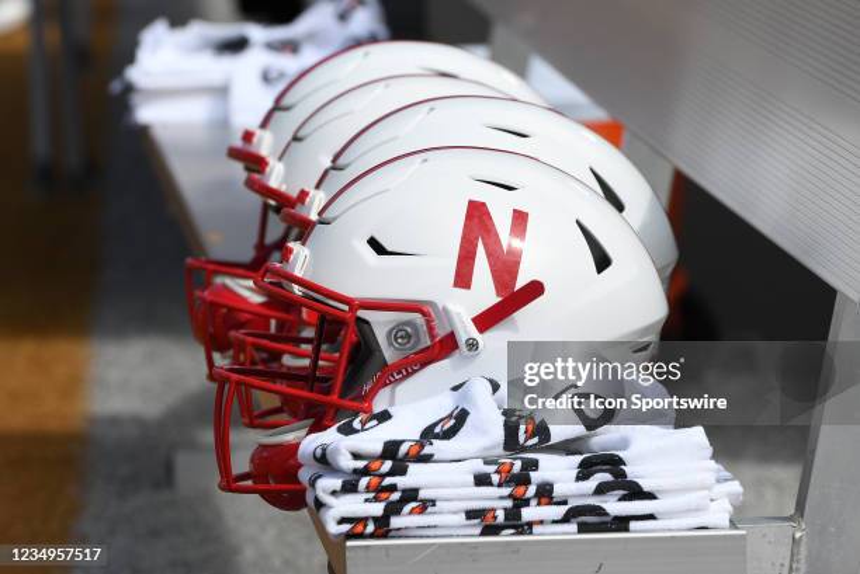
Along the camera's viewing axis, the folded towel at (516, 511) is 1.31 metres out.
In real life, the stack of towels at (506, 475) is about 0.28 metres long.
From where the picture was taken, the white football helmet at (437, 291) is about 1.44 metres away.
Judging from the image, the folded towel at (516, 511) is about 0.26 metres long.
